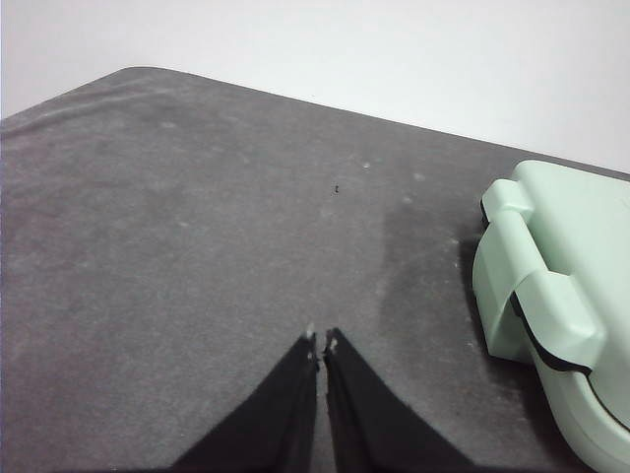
the point at 257,107 depth value = 64.4cm
the point at 447,222 camera range = 45.1cm
the point at 398,48 camera distance = 64.9cm
d(the point at 398,48, the point at 464,57) = 9.5cm
depth reading for the point at 449,239 = 42.3cm
